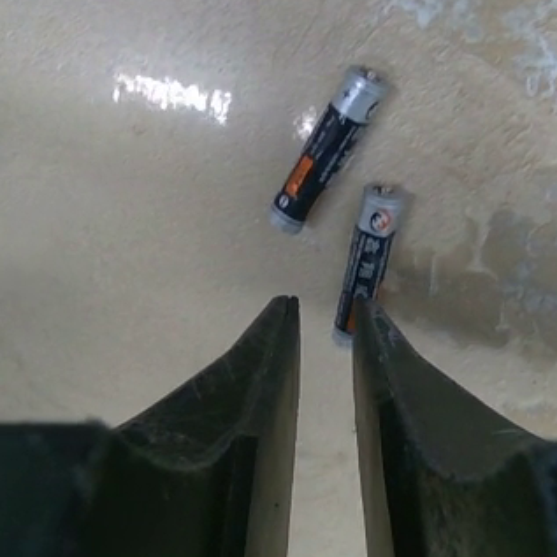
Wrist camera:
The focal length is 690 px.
* **the battery near (348, 111) len:** 0.042 m
